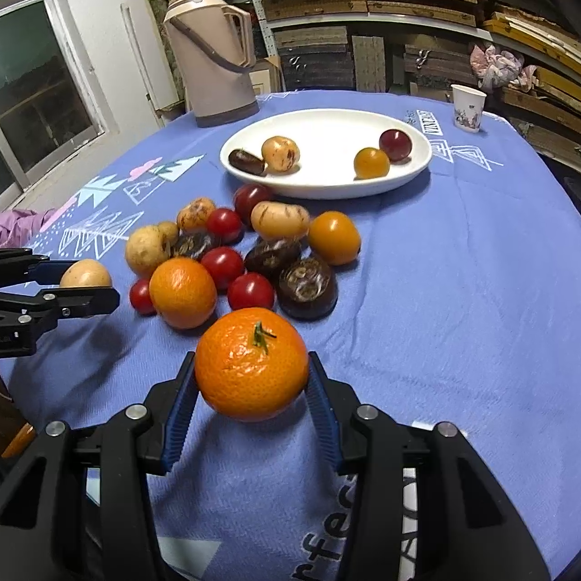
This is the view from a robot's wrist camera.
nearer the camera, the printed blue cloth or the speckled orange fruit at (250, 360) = The speckled orange fruit
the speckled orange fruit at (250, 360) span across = 43 mm
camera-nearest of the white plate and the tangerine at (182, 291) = The tangerine
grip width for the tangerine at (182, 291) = 42 mm
